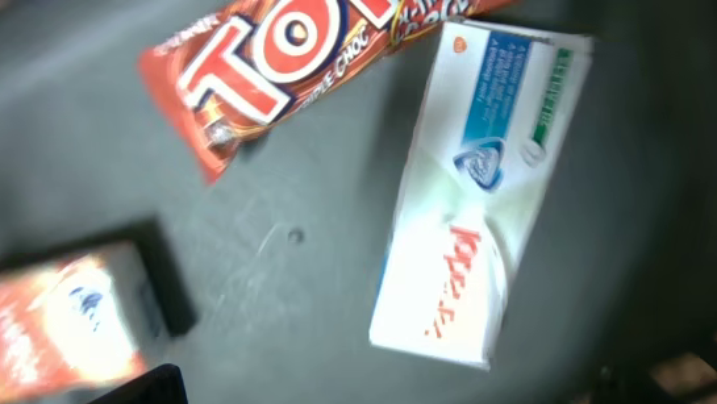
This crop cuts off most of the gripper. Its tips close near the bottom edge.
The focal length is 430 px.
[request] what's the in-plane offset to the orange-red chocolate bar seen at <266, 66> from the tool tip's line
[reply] left by 1.5in, then up by 2.4in
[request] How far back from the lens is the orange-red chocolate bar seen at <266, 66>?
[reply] 5.4in
